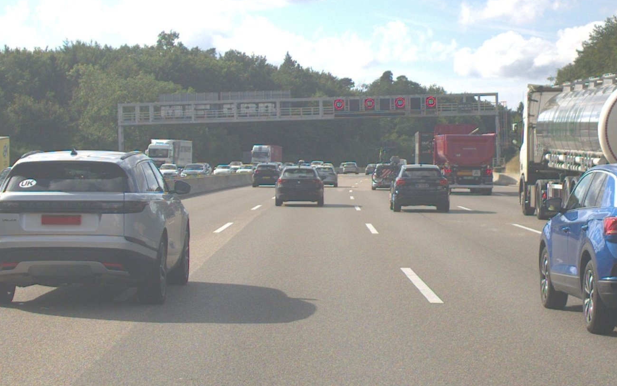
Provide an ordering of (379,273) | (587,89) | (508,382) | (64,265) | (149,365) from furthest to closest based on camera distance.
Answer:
(587,89) → (379,273) → (64,265) → (149,365) → (508,382)

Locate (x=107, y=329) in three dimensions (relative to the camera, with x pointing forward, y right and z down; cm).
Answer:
(1478, -182, 122)

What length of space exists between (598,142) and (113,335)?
25369 millimetres

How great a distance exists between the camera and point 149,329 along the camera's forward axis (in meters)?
15.0

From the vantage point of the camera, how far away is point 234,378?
1166 cm

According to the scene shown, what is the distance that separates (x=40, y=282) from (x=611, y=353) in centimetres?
541

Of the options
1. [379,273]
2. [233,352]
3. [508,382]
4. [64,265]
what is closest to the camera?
[508,382]

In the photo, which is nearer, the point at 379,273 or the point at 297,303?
the point at 297,303

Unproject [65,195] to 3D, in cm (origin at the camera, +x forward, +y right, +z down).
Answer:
(1524, -227, 2)

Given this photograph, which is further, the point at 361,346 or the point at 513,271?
the point at 513,271

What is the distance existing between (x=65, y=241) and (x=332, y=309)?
328 cm

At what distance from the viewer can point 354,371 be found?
12.1 meters

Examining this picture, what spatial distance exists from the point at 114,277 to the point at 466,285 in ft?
21.3

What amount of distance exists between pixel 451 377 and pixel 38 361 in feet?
10.4

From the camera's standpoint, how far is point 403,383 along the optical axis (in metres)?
11.5

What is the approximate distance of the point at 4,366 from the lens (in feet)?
40.3

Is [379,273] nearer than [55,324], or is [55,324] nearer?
[55,324]

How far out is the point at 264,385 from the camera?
36.8 feet

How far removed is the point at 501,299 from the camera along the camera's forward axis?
1863cm

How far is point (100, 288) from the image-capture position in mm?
15382

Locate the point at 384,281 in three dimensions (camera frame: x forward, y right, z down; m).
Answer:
(21.24, 0.99, 1.14)

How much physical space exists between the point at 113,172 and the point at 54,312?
1915mm

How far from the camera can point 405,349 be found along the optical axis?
44.3 ft
